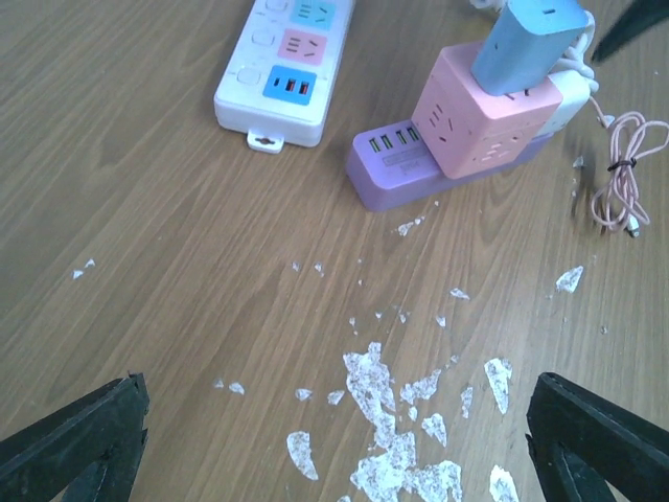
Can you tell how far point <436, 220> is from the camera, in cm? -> Depth: 30.3 centimeters.
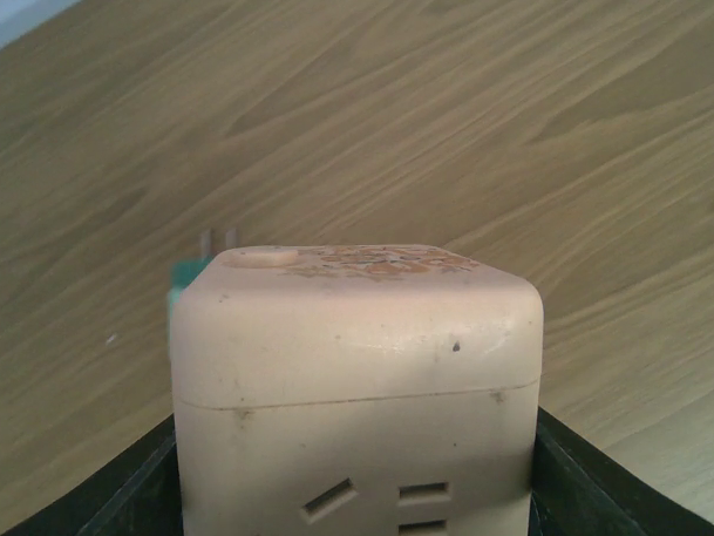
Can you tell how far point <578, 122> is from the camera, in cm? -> Depth: 22.8 centimeters.
